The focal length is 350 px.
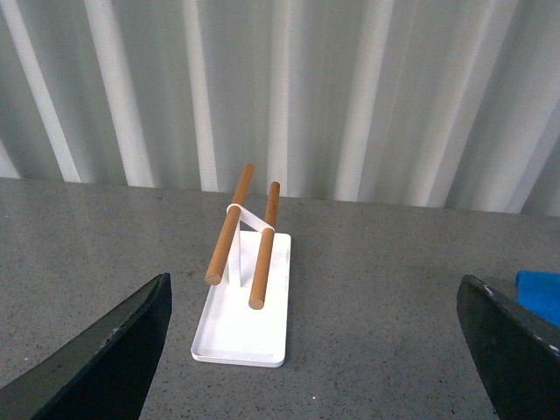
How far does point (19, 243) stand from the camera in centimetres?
55.4

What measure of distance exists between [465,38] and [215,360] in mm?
590

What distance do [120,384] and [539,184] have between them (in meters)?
0.826

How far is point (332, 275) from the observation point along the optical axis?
0.520 meters

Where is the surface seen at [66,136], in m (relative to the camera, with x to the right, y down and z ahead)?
(-0.416, -0.153, 0.677)

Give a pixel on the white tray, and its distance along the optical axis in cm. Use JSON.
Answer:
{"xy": [241, 323], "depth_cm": 43.2}

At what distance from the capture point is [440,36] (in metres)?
0.555

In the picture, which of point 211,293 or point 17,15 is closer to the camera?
point 211,293

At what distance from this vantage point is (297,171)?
0.692 m

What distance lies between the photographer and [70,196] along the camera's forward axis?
2.265 ft

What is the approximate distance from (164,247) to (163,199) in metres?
0.165

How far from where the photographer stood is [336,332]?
0.430 metres

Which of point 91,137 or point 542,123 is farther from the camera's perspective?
point 91,137

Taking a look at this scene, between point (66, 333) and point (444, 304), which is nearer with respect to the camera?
point (66, 333)

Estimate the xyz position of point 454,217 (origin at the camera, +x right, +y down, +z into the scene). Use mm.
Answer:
(345, 4, 685)

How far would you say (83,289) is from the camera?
474mm

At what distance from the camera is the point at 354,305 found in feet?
1.538

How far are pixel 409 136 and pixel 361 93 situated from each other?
13.7cm
